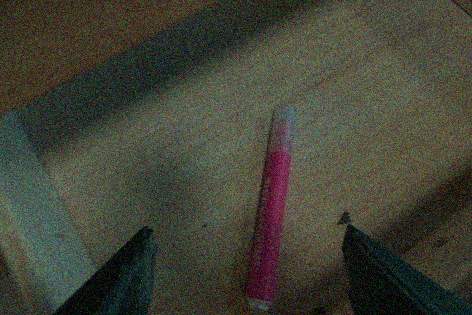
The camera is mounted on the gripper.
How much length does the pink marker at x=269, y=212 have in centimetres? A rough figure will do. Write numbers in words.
fourteen centimetres
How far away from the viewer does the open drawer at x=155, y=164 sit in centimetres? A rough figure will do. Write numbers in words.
twenty-two centimetres
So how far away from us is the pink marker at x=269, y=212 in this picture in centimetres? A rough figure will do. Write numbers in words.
twenty centimetres
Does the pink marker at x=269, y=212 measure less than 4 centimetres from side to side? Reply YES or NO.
YES
